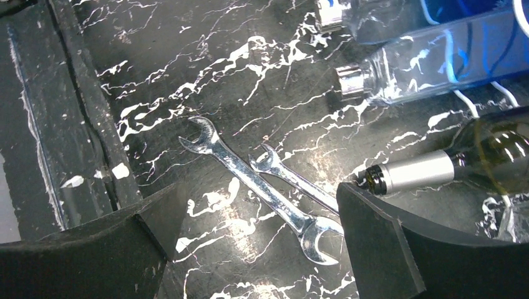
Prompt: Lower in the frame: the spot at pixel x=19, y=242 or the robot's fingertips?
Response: the spot at pixel x=19, y=242

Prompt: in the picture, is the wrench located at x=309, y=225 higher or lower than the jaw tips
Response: lower

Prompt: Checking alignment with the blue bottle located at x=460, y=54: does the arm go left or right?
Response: right

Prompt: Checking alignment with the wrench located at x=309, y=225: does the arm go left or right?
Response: right

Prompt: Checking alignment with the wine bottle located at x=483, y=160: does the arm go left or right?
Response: right

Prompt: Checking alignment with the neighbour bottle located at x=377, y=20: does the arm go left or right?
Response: right

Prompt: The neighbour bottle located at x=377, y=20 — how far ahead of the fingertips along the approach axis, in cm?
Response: 18.5

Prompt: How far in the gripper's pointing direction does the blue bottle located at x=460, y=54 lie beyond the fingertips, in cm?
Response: 13.0

